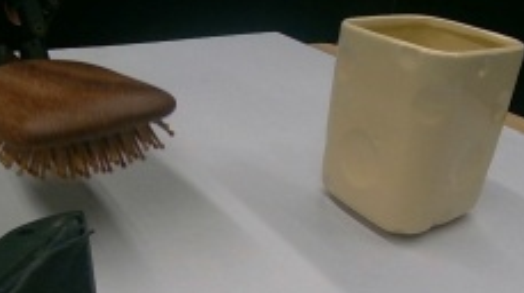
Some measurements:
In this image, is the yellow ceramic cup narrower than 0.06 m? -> no
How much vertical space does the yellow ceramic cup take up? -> approximately 0.111 m
